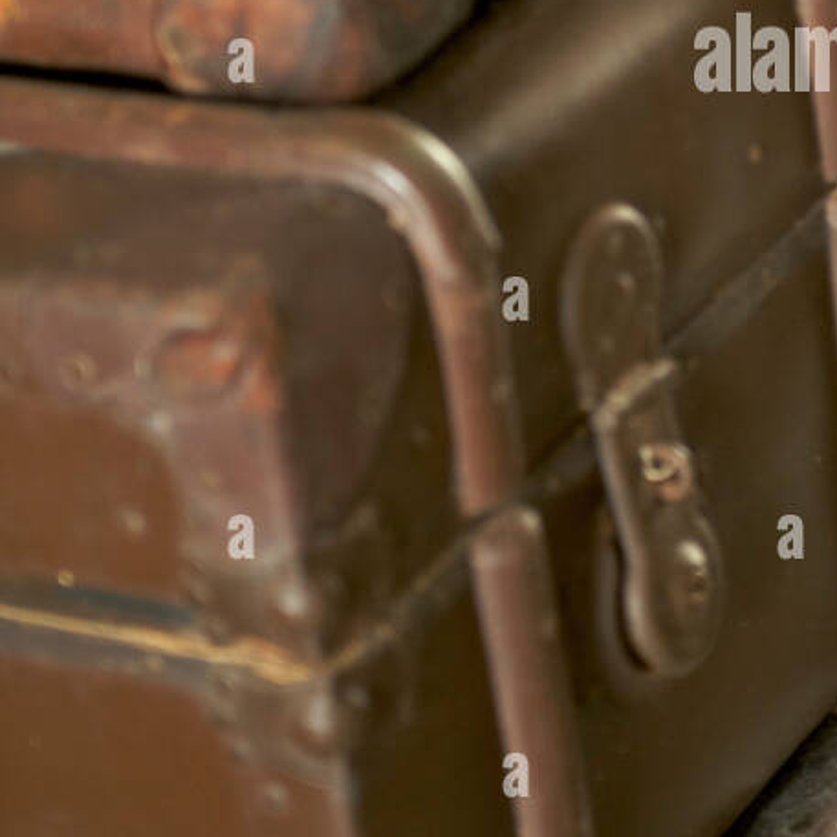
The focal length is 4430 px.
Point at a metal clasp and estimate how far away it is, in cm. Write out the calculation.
Position in the image: (641, 442)
Opposite edges: (596, 213), (684, 671)
Size in the image = sqrt((684 - 596)^2 + (671 - 213)^2) = 466 px
True size ≈ 9.4 cm
Depth = focal length * true size / size in the image = 4430 * 9.4 / 466 = 89.4 cm
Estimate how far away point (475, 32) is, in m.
0.886
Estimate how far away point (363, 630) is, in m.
0.831
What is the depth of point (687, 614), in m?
0.902
